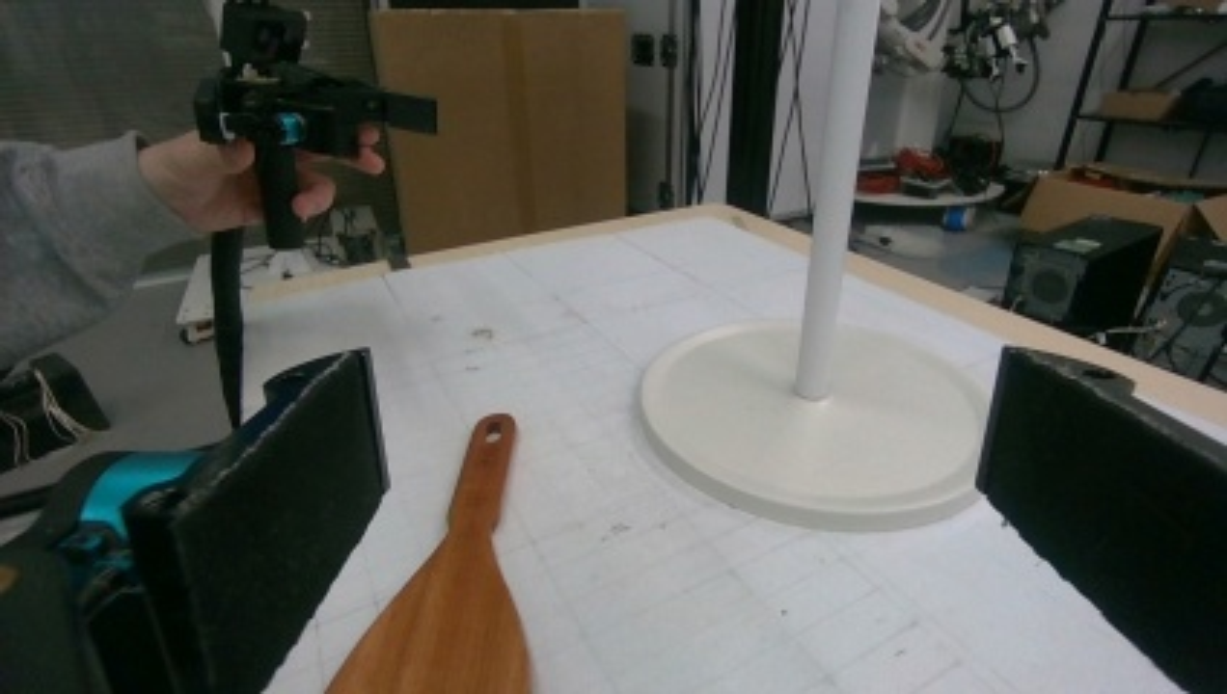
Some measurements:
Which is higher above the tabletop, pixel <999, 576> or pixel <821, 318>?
Pixel <821, 318>.

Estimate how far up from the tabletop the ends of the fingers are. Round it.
~16 cm.

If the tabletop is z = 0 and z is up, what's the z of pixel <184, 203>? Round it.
~12 cm.

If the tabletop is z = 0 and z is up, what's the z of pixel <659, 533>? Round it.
~0 cm.

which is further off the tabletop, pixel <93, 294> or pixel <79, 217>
Pixel <79, 217>.

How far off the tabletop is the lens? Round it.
~22 cm.

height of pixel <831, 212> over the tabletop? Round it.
~12 cm.

